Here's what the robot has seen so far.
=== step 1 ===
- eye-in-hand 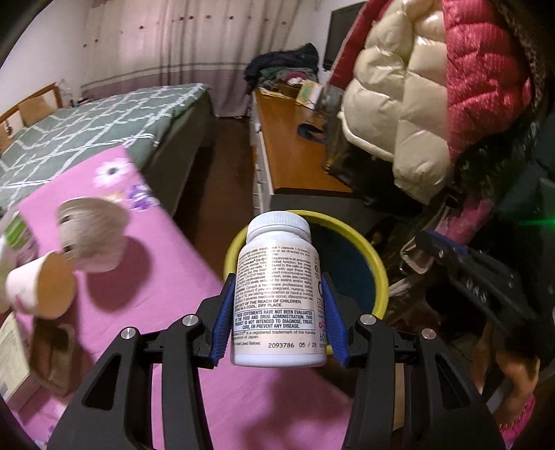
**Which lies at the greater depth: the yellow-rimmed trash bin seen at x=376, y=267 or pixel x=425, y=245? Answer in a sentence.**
The yellow-rimmed trash bin seen at x=376, y=267 is the more distant one.

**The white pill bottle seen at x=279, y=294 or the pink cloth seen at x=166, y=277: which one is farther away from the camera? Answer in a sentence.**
The farther one is the pink cloth.

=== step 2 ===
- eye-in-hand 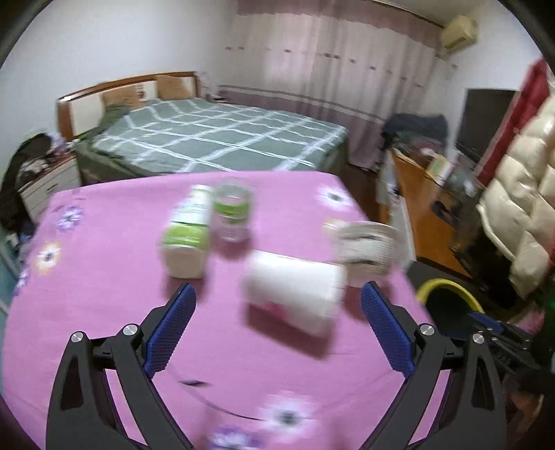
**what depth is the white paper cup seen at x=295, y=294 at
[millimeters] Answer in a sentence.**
That's 169 millimetres.

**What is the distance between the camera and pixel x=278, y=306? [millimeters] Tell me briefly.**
Roughly 174 millimetres from the viewpoint.

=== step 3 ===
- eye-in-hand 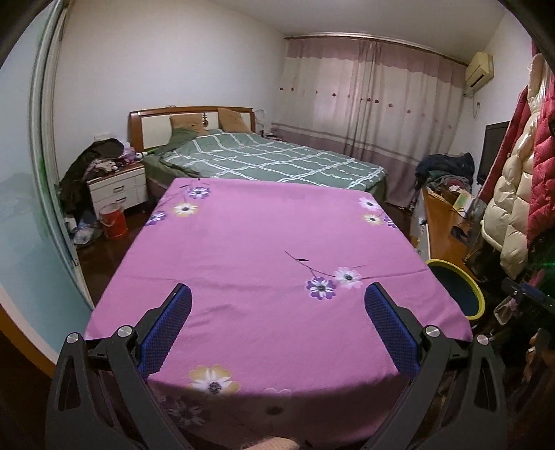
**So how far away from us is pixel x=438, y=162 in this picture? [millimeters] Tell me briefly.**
About 1780 millimetres.

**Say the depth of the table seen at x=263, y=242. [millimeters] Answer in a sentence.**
That's 399 millimetres.

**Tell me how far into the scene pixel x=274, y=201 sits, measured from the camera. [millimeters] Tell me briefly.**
Depth: 557 millimetres.

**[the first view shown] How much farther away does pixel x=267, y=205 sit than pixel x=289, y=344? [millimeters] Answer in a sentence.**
The gap is 623 millimetres.

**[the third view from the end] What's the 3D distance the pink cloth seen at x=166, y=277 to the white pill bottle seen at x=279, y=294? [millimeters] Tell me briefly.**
About 152 millimetres apart.

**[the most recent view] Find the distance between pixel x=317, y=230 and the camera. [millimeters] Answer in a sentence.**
That's 459 millimetres.

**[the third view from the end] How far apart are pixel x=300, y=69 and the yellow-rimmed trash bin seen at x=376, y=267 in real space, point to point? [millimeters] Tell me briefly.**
Approximately 1999 millimetres.

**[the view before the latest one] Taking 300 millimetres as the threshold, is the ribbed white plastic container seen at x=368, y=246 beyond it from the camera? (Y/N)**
N.

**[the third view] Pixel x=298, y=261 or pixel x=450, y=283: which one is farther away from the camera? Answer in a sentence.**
It would be pixel x=450, y=283.

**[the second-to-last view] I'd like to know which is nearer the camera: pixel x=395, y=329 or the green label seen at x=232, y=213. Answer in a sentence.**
It looks like pixel x=395, y=329 is nearer.

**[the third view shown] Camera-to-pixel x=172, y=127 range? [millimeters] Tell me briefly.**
Around 1974 millimetres.

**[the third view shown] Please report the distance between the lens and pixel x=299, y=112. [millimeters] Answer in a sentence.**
The camera is 3150 millimetres from pixel x=299, y=112.

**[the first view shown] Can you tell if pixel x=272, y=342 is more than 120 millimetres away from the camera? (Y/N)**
N.

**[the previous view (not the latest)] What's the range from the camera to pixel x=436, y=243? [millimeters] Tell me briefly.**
Depth: 642 millimetres.

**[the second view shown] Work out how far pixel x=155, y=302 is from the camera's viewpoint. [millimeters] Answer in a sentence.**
It's about 190 millimetres away.

